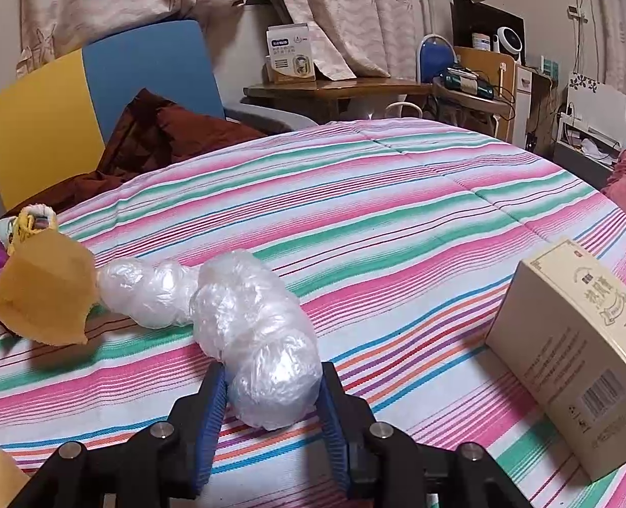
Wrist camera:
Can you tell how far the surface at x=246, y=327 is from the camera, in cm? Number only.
10.8
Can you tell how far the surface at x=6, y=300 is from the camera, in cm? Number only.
9.1
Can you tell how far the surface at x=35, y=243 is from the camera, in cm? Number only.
10.8
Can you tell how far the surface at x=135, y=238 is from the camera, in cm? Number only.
23.7
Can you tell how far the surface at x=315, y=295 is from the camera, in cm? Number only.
16.7
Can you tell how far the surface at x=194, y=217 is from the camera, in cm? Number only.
25.4
